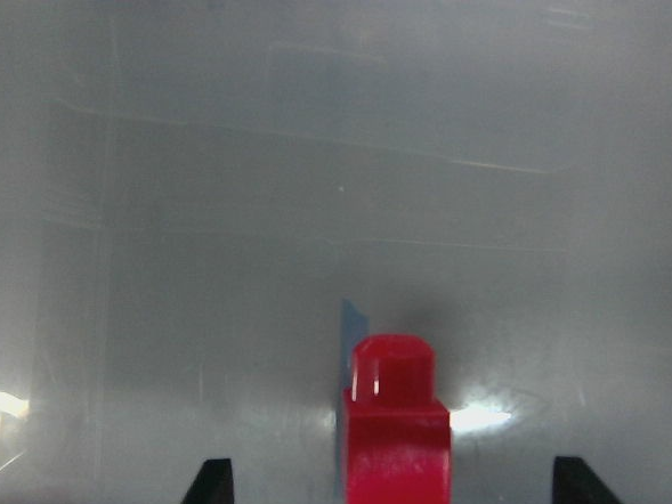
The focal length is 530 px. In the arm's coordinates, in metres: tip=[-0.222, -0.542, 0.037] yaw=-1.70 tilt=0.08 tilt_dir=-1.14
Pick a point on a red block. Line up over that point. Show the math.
Red block: pixel (397, 462)
Spot straight below the gripper: (395, 465)
Gap right in the image ~ 0.001 m
Gap up in the image ~ 0.003 m
Image right, in the arm's axes = (cos(yaw), sin(yaw)) = (cos(-1.70), sin(-1.70)) = (-0.129, -0.992)
Image up, in the arm's axes = (-sin(yaw), cos(yaw)) = (0.992, -0.129)
Move = gap right * image right + gap up * image up = 0.001 * (-0.129, -0.992) + 0.003 * (0.992, -0.129) = (0.003, -0.001) m
New position = tip + move = (-0.222, -0.542) + (0.003, -0.001) = (-0.219, -0.543) m
Length of the move = sqrt(0.003**2 + (-0.001)**2) = 0.003 m
Lined up before moving (within 0.02 m)? 0.003 < 0.02, so yes
